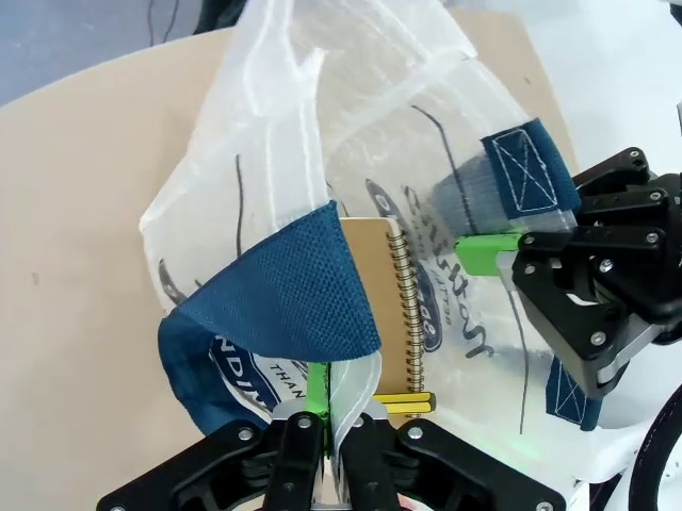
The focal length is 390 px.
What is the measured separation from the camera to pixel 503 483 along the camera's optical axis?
7.3 cm

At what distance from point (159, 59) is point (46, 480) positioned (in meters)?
0.479

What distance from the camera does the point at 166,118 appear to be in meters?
0.363

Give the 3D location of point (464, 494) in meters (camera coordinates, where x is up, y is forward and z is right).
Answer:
(-0.055, 0.078, 0.031)

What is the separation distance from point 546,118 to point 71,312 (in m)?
0.787

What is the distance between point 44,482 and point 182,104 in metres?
0.438

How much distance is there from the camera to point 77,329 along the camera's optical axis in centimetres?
31.5

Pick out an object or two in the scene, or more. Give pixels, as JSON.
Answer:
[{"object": "spiral notebook", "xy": [372, 286]}]

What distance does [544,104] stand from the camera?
0.617 metres

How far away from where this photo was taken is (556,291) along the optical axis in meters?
0.129

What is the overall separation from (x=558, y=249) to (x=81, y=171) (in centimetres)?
39.7

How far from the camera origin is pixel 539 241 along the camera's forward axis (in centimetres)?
14.9

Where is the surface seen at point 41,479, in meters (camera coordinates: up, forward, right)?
(-0.228, 0.276, -0.308)

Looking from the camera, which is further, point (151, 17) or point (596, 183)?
point (151, 17)

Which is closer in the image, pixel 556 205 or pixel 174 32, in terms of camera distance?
pixel 556 205

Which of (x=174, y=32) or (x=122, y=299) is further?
(x=174, y=32)

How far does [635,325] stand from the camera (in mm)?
94

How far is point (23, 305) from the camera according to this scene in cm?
29.3
